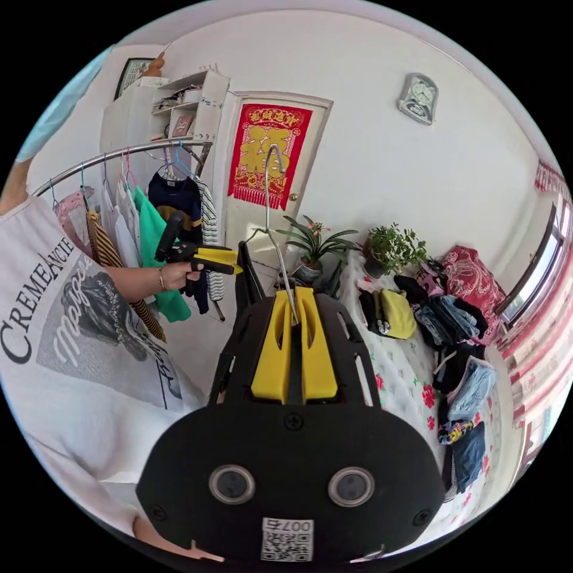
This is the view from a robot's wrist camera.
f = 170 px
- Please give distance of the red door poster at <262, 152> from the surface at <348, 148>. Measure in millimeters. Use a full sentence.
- The vector from the red door poster at <262, 152> to the surface at <348, 148> has a length of 635 mm.
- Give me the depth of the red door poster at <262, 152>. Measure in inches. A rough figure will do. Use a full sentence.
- In this image, the depth of the red door poster at <262, 152> is roughly 40 in.
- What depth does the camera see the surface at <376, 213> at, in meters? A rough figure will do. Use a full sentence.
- The camera sees the surface at <376, 213> at a depth of 1.13 m.
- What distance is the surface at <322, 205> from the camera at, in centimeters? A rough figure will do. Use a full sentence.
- The z-distance from the camera to the surface at <322, 205> is 118 cm.
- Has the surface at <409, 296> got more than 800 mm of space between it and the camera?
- yes
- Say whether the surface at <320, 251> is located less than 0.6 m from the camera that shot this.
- no
